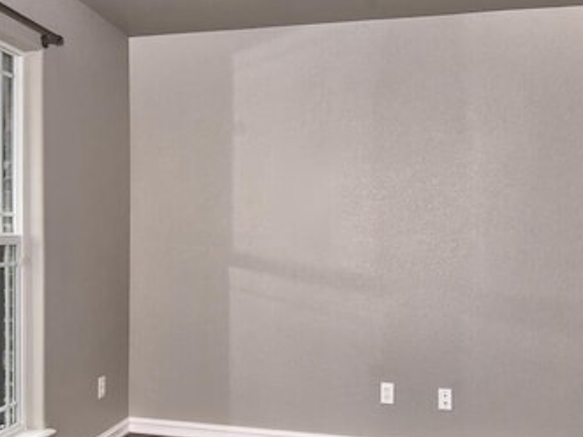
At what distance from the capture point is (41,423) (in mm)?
2916

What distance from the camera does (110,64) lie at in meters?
3.61

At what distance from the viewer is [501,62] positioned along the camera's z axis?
3.45 m

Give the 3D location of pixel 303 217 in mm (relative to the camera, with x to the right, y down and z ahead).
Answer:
(66, -3, 3657)

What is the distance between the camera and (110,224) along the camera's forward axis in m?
3.59

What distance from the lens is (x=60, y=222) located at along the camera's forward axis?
10.2ft

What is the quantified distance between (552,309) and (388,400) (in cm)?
99

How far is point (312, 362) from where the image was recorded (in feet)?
11.9

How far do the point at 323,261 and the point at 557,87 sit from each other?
1.53m

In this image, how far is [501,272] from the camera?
3432 millimetres

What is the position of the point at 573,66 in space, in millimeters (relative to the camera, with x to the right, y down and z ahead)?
(1442, -781, 3379)

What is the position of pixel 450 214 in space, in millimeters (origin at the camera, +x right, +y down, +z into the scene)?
(850, -22, 3493)

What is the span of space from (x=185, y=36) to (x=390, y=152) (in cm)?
140

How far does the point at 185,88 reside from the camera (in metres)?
3.80

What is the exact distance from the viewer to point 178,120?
12.5 ft

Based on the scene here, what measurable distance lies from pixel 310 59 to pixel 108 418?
2.35 metres

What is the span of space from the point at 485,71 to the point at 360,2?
76cm

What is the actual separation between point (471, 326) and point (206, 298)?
4.90 ft
